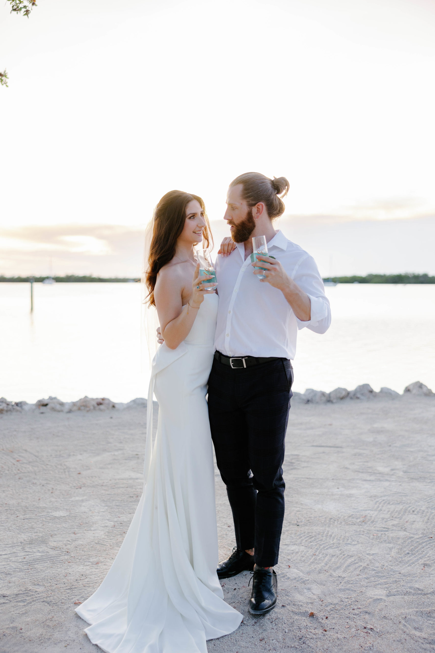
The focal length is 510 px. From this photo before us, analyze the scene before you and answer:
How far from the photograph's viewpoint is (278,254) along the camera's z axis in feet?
8.76

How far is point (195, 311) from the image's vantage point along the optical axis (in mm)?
2479

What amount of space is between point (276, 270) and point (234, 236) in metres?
0.48

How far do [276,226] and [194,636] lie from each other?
2.09 m

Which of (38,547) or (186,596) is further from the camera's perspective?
(38,547)

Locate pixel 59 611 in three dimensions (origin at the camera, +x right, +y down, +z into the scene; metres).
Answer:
(-0.79, 1.42, 2.57)

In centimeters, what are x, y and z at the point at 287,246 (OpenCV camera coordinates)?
(37, -42, 272)

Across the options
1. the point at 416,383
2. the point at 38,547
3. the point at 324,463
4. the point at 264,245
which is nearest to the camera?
the point at 264,245

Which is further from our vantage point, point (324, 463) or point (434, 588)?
point (324, 463)

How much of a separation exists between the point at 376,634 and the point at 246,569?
836mm

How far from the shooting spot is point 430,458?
190 inches

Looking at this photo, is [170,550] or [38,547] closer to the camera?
[170,550]

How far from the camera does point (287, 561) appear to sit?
307 centimetres

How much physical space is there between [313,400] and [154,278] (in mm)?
4732

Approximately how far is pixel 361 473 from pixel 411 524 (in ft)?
3.24

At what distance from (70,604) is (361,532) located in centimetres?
188

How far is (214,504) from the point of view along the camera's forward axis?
2.72m

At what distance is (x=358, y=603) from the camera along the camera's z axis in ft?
8.62

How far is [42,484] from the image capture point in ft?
13.8

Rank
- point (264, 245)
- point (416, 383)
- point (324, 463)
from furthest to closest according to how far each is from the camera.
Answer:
point (416, 383)
point (324, 463)
point (264, 245)

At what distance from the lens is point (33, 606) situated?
2600 millimetres

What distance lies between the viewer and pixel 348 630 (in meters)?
2.41

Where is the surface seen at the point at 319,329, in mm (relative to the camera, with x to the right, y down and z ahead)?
(532, 18, 2682)
